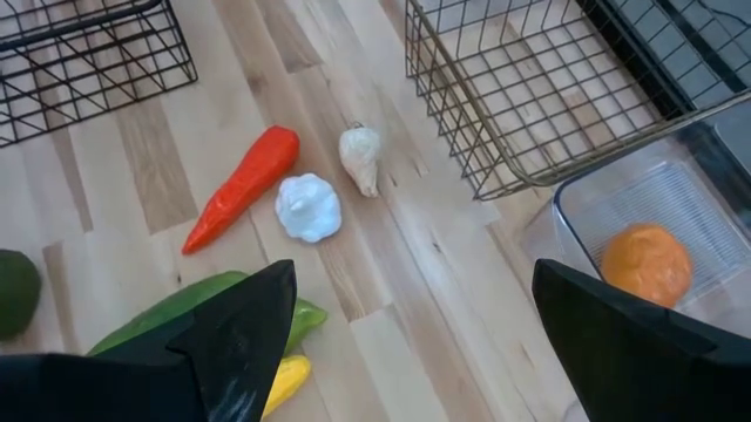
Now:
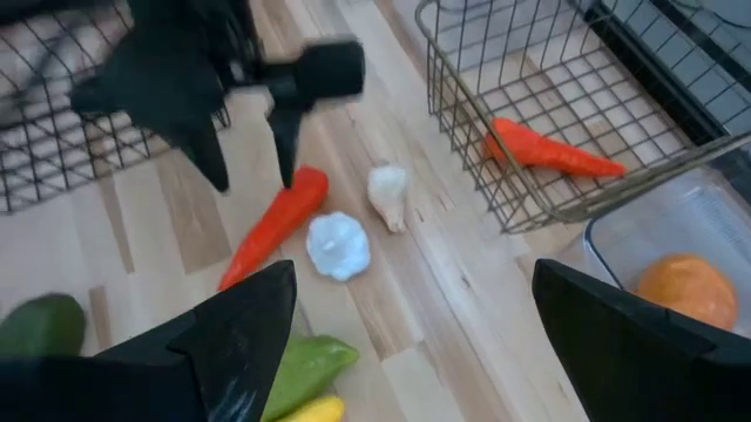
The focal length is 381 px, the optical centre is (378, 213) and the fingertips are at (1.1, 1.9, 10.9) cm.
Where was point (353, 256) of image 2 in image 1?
[324, 218]
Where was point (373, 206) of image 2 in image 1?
[345, 169]
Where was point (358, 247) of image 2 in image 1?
[329, 210]
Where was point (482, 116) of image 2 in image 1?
[460, 82]
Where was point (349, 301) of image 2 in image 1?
[318, 263]
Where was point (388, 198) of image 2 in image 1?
[361, 161]
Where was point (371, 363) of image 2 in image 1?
[339, 325]
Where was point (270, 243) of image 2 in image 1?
[238, 203]
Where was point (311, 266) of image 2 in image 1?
[280, 228]
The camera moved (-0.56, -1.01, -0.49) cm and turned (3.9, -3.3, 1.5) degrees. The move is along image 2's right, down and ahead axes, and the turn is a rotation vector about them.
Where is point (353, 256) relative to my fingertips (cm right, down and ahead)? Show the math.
Same point in image 1: (324, 218)
Lens distortion: small
With the camera's turn undone = (324, 218) rotated by (-3.9, 3.3, -1.5) degrees = (347, 245)
Shift in y = 245 - 256 = -11 px
Pixels from centre = 245 - 213 = 32 px
Depth = (focal length × move down - pixels from centre × move ahead) / shift = (381 × (-1.01) - 32 × (-0.49)) / (-11) = (-384.81 - (-15.68)) / (-11) = -369.13 / (-11) = 33.6 cm
Right of the camera = (x - centre x) × depth / focal length = (353 - 378) × 33.6 / 381 = -2.2 cm
Down from the camera = (y - centre y) × depth / focal length = (256 - 213) × 33.6 / 381 = 3.8 cm
From the fingertips = (right, down, depth) - fingertips = (-2.2, 3.8, 33.6) - (1.1, 1.9, 10.9) = (-3.3, 1.9, 22.7) cm
Would the fingertips close on that exact spot? no
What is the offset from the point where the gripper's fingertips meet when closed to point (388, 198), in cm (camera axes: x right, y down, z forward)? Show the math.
Same point in image 1: (361, 161)
Lens distortion: small
With the camera's turn undone = (361, 161) rotated by (-3.9, 3.3, -1.5) degrees = (382, 187)
Shift in y = 187 - 198 = -11 px
Pixels from centre = 187 - 213 = -26 px
Depth = (focal length × move down - pixels from centre × move ahead) / shift = (381 × (-1.01) - (-26) × (-0.49)) / (-11) = (-384.81 - 12.74) / (-11) = -397.55 / (-11) = 36.1 cm
Right of the camera = (x - centre x) × depth / focal length = (388 - 378) × 36.1 / 381 = 0.9 cm
Down from the camera = (y - centre y) × depth / focal length = (198 - 213) × 36.1 / 381 = -1.4 cm
From the fingertips = (right, down, depth) - fingertips = (0.9, -1.4, 36.1) - (1.1, 1.9, 10.9) = (-0.2, -3.3, 25.2) cm
Would the fingertips close on that exact spot? no
